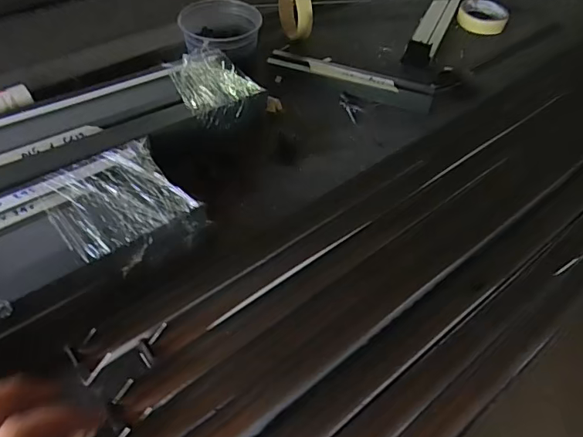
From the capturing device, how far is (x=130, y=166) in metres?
0.487

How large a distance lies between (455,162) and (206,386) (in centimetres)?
39.3

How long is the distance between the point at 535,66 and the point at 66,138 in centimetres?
68.9

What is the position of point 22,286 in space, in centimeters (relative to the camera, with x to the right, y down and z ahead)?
(-22.6, 5.6, 39.7)

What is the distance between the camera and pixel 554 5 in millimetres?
973

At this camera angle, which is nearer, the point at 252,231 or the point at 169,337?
the point at 169,337

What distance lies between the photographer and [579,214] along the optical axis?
0.529 m

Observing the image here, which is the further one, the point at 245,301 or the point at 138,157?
the point at 138,157

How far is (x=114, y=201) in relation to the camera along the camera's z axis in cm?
45.7

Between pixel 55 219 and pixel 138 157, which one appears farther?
pixel 138 157

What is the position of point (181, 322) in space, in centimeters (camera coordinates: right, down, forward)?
(-9.9, 9.3, 42.5)

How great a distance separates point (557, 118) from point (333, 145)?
0.296 metres

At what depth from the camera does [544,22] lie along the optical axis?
93.1 centimetres

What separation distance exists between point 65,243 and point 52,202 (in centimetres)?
6.0

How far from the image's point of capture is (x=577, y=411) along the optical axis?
4.983 ft

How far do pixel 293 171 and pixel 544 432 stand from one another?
4.541 ft

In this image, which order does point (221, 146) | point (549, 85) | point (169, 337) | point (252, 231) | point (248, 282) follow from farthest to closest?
point (549, 85)
point (221, 146)
point (252, 231)
point (248, 282)
point (169, 337)

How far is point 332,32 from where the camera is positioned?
2.635 feet

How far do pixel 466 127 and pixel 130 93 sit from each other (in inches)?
17.70

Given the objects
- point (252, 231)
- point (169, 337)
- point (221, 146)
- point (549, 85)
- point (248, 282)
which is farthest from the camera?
point (549, 85)

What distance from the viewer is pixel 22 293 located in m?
0.394

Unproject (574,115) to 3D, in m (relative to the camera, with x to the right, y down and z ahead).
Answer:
(0.372, -0.136, 0.613)

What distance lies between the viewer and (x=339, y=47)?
78.1cm
